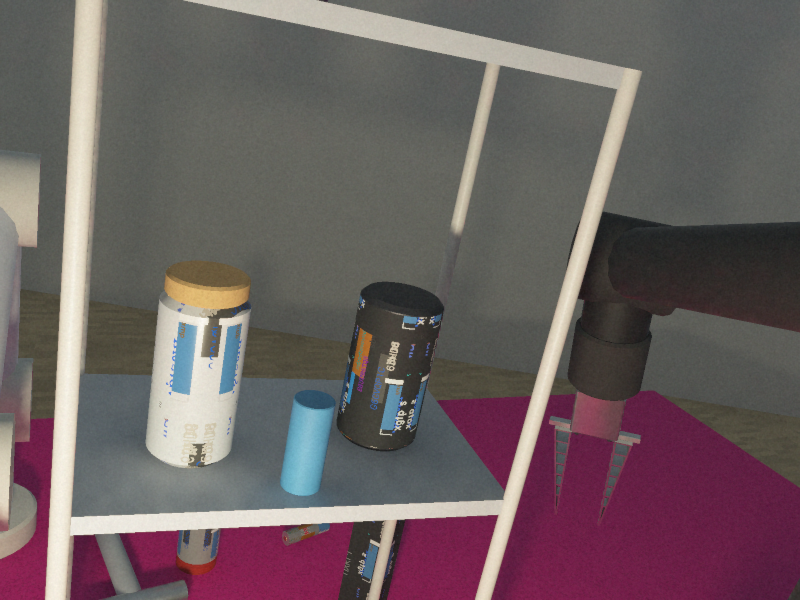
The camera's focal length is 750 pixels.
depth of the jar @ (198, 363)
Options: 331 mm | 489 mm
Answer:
489 mm
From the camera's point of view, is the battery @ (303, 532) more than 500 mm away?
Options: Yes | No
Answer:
Yes
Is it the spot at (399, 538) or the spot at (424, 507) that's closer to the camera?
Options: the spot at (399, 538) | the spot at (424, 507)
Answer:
the spot at (424, 507)
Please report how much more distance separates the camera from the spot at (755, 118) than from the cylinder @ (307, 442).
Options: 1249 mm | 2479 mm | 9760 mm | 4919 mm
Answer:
2479 mm
